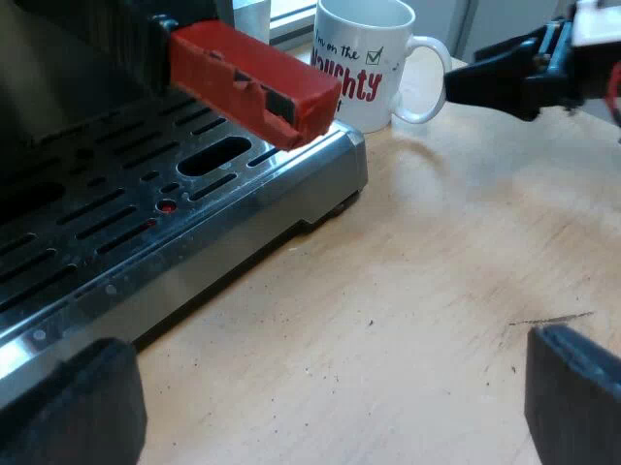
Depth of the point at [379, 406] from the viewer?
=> roughly 12.4 inches
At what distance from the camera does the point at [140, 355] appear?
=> roughly 12.6 inches
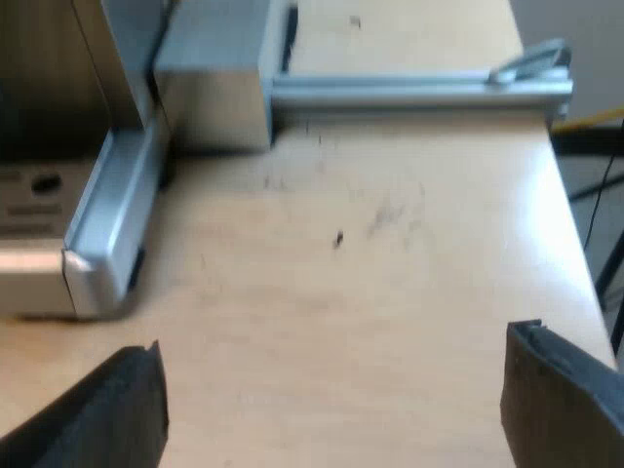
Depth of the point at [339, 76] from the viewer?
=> roughly 19.8 inches
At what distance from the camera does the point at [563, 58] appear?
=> roughly 19.7 inches
